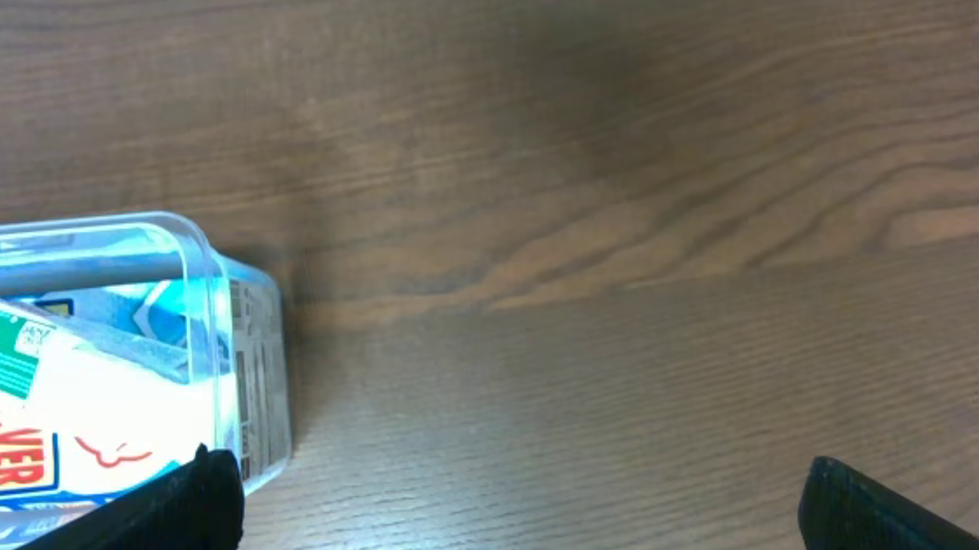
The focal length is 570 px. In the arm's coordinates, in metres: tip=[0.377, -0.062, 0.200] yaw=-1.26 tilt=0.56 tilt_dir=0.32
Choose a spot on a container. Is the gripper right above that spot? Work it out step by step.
Container: pixel (128, 271)
Where the gripper would land: (523, 408)
Error right in the image ≈ -0.191 m
Error up in the image ≈ 0.066 m
Image right, in the arm's axes = (cos(yaw), sin(yaw)) = (cos(-1.26), sin(-1.26)) = (0.306, -0.952)
Image up, in the arm's axes = (-sin(yaw), cos(yaw)) = (0.952, 0.306)
Move = error right * image right + error up * image up = -0.191 * (0.306, -0.952) + 0.066 * (0.952, 0.306) = (0.004, 0.202) m
New position = tip + move = (0.377, -0.062) + (0.004, 0.202) = (0.381, 0.140) m
Distance to move = sqrt(0.004^2 + 0.202^2) = 0.202 m
Lined up (within 0.02 m)? 0.202 >= 0.02, so no
